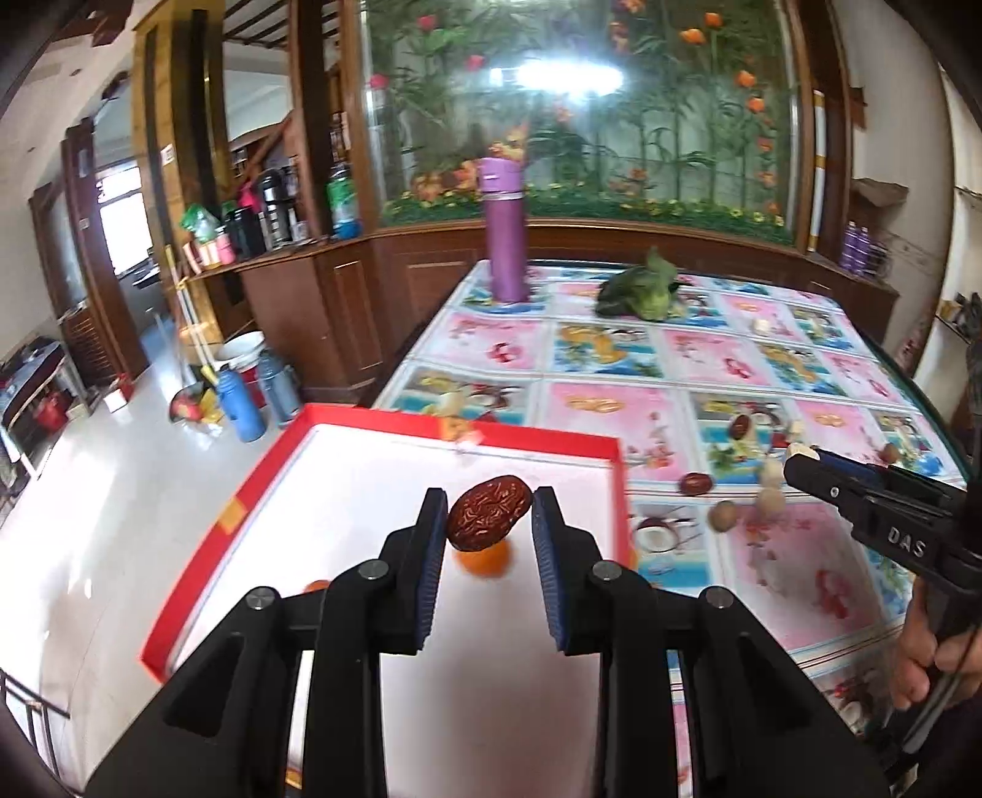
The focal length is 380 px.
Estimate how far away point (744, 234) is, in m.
1.134
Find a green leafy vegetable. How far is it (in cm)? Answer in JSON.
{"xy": [642, 295], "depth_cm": 47.7}
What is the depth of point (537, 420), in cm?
34.4
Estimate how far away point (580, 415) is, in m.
0.345
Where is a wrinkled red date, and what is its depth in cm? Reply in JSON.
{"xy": [488, 513], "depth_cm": 11.3}
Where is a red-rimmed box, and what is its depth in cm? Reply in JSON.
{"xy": [381, 491], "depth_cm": 26.6}
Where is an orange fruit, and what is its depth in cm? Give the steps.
Pixel: (487, 560)
Opposite edges: (460, 569), (513, 555)
Span in pixels = √((513 − 460)² + (569 − 555)²) = 55 px
Real span ≈ 3.1 cm
Distance = focal length × real span / span in pixels = 380 × 3.1 / 55 = 21.4 cm
